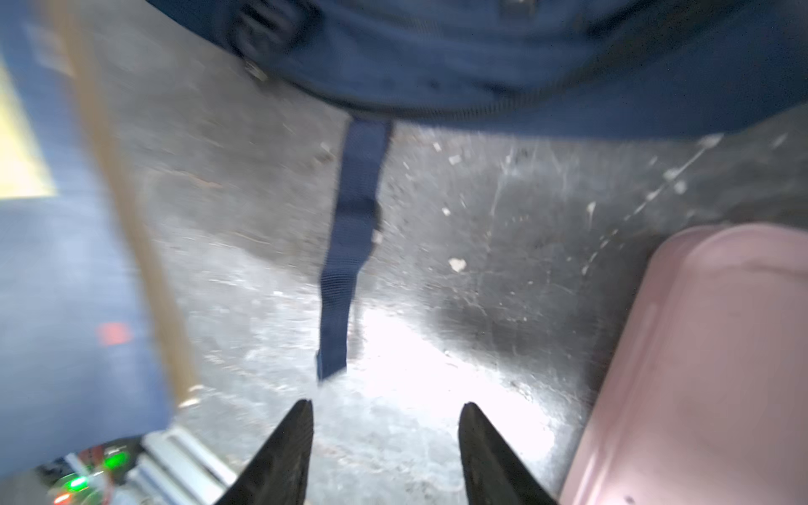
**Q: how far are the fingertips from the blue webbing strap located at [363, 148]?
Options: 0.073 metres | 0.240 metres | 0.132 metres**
0.132 metres

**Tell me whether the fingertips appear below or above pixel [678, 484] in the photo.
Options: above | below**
above

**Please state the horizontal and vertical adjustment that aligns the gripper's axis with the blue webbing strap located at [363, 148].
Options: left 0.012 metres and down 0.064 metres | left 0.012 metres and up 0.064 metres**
left 0.012 metres and up 0.064 metres

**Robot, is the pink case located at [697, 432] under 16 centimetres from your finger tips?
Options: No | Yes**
Yes

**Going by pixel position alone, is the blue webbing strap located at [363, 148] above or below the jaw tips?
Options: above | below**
above

